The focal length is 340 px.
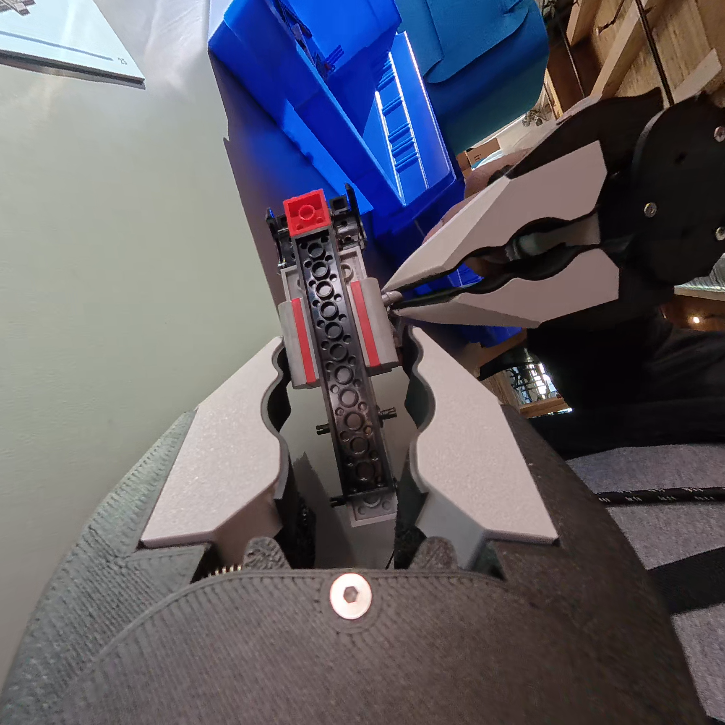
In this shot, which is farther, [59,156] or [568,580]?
[59,156]

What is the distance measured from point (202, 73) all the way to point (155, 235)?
144 millimetres

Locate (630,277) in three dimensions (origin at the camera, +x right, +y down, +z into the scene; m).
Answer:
(0.118, -0.037, 0.155)

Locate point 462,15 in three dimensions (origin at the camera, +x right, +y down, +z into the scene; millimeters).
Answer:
(137, -478, 483)

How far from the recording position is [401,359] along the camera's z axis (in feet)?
0.45

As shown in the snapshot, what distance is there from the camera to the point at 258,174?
228 millimetres

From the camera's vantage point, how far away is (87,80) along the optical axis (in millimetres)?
137

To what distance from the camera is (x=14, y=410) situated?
8.6 cm

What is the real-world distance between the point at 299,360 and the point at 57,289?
7.9 cm

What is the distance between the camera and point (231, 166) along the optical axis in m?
0.21

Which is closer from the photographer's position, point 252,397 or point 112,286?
point 252,397

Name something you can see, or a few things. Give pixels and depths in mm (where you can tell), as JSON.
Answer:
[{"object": "tabletop", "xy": [77, 270], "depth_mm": 110}, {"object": "lego model", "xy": [330, 310], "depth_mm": 119}, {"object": "small grey pin", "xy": [387, 298]}]

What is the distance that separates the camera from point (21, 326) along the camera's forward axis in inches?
3.64

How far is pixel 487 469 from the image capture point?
0.07m

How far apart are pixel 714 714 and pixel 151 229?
0.944ft

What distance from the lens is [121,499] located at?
6.6 cm

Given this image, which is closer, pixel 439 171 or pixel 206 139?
pixel 206 139

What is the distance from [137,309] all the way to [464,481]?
0.13 m
